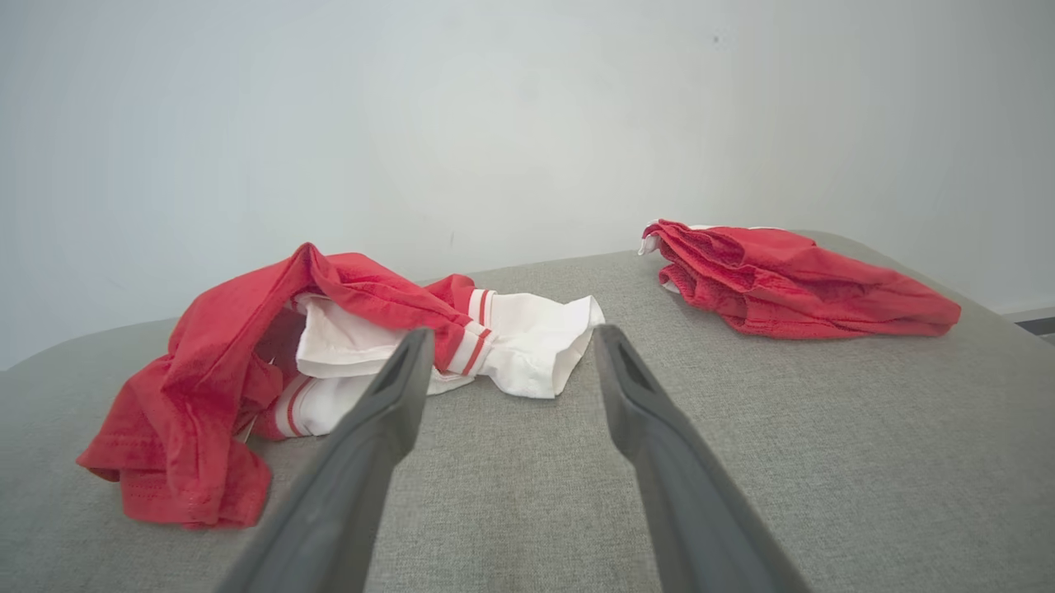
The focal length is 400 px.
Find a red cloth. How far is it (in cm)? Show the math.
Location: (789, 291)
Edge pixels: (796, 338), (804, 237)
Apparent span = sqrt((804 - 796)^2 + (338 - 237)^2) = 101 px
True span: about 6.9 cm
Depth = focal length * true span / apparent span = 400 * 6.9 / 101 = 27.3 cm
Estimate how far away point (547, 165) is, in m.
0.559
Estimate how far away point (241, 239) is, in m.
0.608
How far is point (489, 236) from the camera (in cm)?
60.8
